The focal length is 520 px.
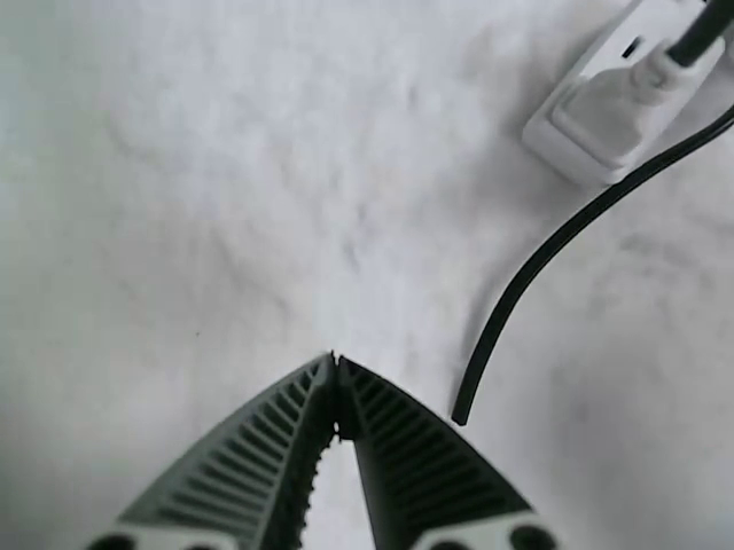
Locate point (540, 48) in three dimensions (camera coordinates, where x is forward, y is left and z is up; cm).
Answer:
(15.8, -5.2, 6.9)

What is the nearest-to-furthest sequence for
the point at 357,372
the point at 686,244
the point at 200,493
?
the point at 200,493, the point at 357,372, the point at 686,244

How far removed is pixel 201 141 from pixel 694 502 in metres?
0.19

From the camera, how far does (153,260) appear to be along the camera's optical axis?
16.9 cm

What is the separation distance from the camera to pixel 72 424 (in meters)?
0.17

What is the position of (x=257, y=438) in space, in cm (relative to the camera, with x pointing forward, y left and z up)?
(9.7, 2.1, -3.0)

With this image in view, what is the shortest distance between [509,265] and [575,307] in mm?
24

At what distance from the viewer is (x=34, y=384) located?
0.571ft

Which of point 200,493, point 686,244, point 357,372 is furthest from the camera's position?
point 686,244

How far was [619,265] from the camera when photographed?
0.526ft

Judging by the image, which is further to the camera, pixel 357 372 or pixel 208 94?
pixel 208 94

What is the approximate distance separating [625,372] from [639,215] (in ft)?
0.16

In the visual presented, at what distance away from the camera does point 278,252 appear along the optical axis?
0.17m

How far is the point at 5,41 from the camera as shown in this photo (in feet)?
0.55

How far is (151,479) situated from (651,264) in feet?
0.57

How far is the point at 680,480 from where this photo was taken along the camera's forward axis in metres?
0.16

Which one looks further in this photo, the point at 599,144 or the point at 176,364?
the point at 176,364

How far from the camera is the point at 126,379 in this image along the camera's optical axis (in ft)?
0.56

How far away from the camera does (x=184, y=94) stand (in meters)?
0.17

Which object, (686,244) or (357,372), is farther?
(686,244)

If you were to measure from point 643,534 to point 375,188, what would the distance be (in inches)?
5.47

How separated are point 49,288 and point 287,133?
9.4cm

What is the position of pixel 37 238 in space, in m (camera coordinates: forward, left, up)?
(0.171, 0.109, 0.012)
